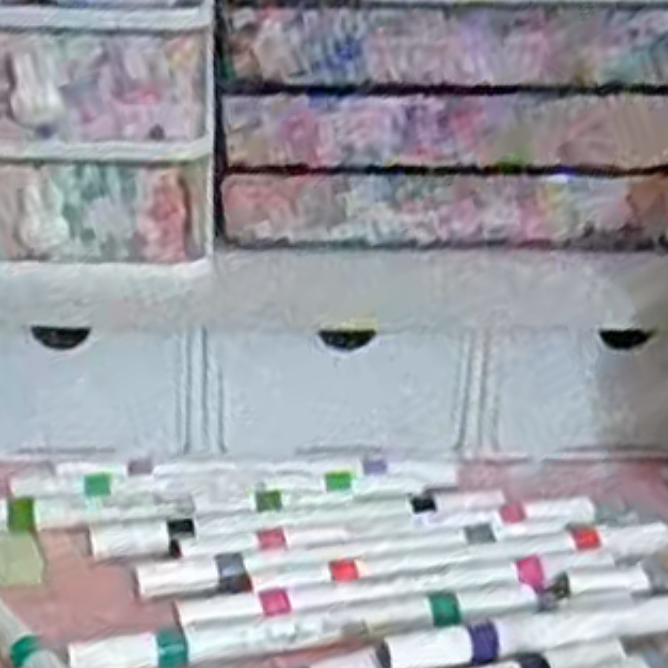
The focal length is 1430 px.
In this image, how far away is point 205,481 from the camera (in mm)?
572

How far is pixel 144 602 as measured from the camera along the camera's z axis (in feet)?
1.614

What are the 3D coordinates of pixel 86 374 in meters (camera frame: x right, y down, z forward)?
(-0.104, 0.017, 0.597)

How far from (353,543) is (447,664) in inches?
3.18

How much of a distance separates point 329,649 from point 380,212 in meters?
0.228

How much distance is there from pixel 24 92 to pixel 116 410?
0.134 metres

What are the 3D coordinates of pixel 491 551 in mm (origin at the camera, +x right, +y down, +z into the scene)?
(59, 81, 530)

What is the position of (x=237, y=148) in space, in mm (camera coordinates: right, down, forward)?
(-40, -77, 609)

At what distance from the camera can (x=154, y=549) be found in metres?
0.527

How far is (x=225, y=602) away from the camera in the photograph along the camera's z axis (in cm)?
49.0

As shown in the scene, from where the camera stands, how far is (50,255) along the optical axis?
1.912ft

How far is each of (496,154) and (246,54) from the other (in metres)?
0.115

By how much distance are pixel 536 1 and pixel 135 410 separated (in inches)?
9.26

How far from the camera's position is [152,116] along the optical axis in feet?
1.869

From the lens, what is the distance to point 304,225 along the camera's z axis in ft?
2.038

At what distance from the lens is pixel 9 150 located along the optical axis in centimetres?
56.8

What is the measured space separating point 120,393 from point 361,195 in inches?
5.26

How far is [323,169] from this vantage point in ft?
2.030
